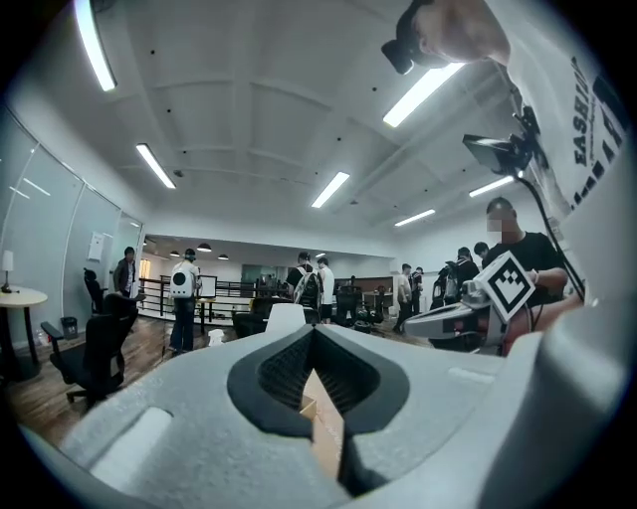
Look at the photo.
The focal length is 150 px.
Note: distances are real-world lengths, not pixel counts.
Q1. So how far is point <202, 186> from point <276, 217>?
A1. Approximately 2.24 m

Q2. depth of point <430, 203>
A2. Approximately 3.56 m

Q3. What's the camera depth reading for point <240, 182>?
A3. Approximately 3.47 m

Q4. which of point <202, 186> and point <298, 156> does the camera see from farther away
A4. Point <202, 186>

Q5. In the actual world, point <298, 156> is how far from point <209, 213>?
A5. Approximately 2.59 m

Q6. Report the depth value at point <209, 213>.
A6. Approximately 3.32 m

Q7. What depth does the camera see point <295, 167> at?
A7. Approximately 3.09 m

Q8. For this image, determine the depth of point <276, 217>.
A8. Approximately 4.00 m

